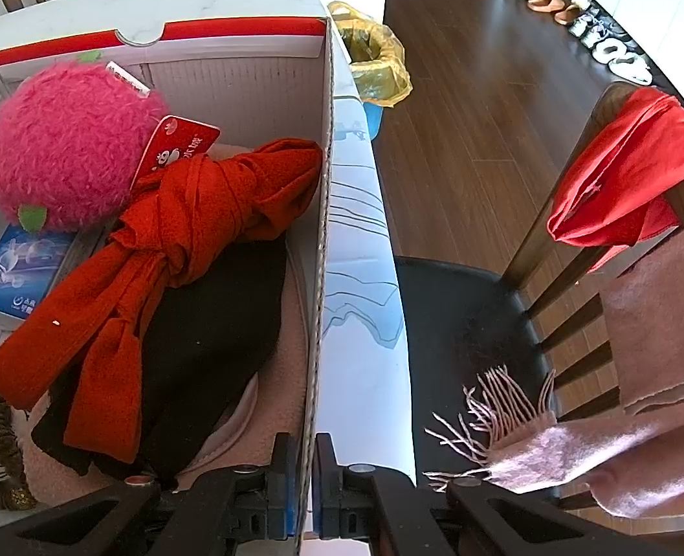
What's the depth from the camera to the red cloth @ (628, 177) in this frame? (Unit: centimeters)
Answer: Around 38.3 centimeters
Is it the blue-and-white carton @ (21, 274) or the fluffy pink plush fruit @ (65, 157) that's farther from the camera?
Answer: The blue-and-white carton
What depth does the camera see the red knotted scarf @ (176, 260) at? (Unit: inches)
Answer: Around 7.0 inches
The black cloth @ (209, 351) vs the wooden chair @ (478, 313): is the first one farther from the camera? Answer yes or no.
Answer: No
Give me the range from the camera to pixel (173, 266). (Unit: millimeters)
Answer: Around 179 millimeters
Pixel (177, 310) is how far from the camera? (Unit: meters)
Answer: Around 0.187 meters
